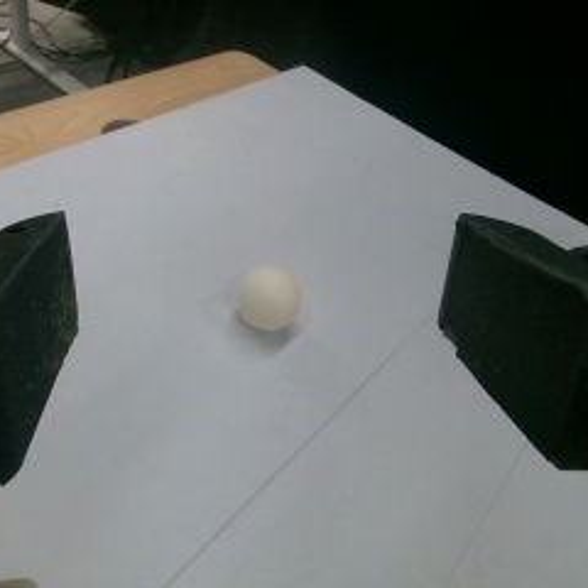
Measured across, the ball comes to 0.039 m.
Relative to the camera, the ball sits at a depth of 0.318 m.
